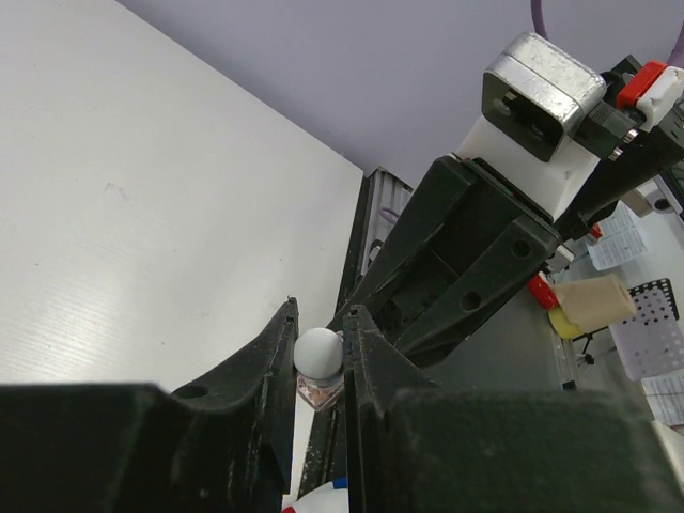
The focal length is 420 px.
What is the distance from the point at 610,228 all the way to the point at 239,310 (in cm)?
277.6

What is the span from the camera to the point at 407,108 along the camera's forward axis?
762 millimetres

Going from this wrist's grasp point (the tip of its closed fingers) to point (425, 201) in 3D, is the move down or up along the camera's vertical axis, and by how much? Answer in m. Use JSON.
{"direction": "up", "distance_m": 0.048}

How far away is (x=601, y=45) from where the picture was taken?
25.51 inches

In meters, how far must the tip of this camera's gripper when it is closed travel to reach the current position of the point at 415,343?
0.064

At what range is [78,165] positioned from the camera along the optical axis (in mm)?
477

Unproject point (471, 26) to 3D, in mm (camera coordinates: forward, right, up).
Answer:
(650, 199, 369)

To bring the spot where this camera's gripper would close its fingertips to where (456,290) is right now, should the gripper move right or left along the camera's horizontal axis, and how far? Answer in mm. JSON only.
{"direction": "right", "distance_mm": 59}

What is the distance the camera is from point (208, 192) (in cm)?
57.1

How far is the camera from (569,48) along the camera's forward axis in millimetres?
656

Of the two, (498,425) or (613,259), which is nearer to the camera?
(498,425)

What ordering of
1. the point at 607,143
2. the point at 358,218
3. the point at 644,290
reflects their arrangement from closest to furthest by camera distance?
the point at 607,143 < the point at 358,218 < the point at 644,290

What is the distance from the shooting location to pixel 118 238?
18.12 inches

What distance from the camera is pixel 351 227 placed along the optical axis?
71.8 cm

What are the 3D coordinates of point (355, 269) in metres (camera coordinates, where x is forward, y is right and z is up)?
(0.666, 0.017, -0.013)

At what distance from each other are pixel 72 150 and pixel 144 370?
0.907 feet

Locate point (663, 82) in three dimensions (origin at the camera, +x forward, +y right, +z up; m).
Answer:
(0.155, 0.119, 0.067)

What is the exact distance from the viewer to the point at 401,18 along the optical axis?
2.153ft

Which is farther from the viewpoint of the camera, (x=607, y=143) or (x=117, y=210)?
(x=117, y=210)

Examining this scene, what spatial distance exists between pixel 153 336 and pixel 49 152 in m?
0.244

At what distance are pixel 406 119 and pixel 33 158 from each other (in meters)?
0.580

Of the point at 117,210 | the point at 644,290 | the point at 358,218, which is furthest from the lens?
the point at 644,290

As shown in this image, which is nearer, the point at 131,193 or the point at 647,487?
the point at 647,487

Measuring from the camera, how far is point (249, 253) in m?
0.559

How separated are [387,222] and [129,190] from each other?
0.432 m

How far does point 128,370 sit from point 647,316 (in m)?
2.420

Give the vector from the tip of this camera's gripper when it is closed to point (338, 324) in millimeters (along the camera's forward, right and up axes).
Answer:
(59, 3, -12)
